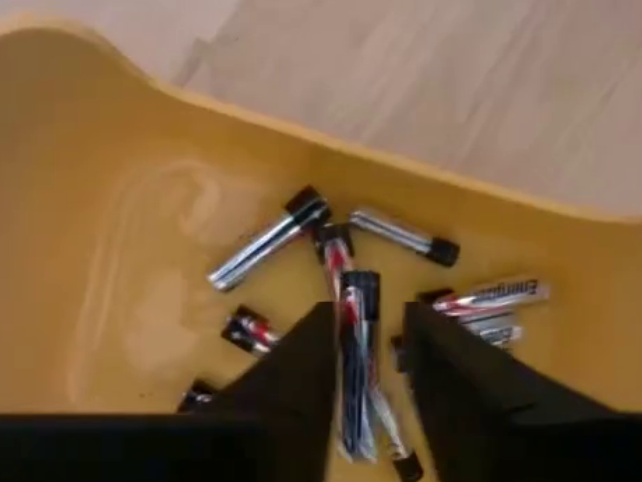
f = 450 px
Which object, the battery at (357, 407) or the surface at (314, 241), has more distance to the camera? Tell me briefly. Looks like the surface at (314, 241).
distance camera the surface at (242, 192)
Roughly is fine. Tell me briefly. That's 17 cm.
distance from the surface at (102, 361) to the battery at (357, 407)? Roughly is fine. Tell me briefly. It comes to 12 cm.
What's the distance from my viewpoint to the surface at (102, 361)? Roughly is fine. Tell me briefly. It's about 18 cm away.
